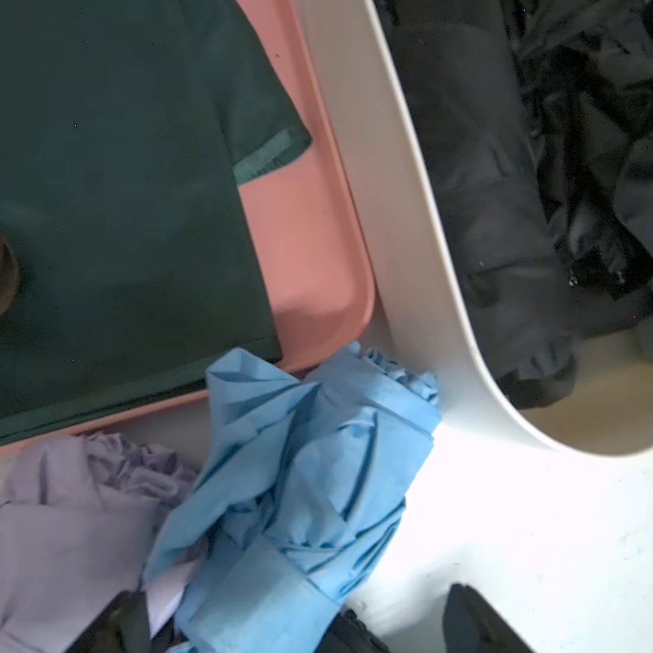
Question: What's the approach distance from the fingertips to the light blue umbrella at pixel (310, 469)?
Answer: ~4.4 centimetres

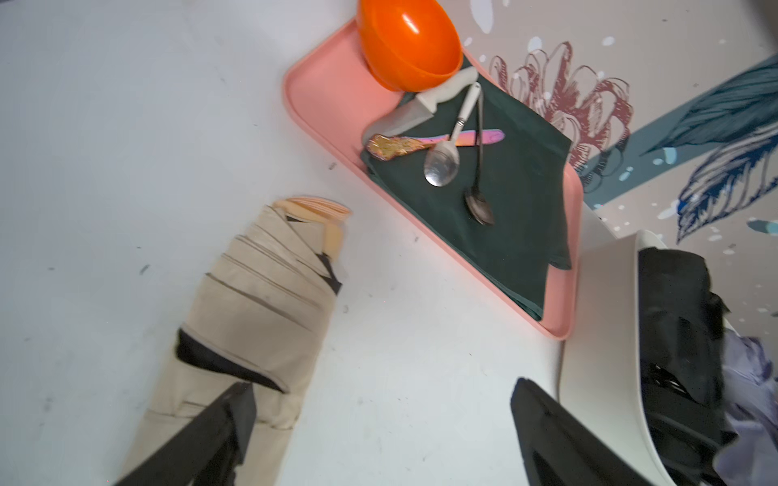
Question: What's the approach distance from the fingertips to the pink tray at pixel (320, 96)?
Answer: ~21.6 centimetres

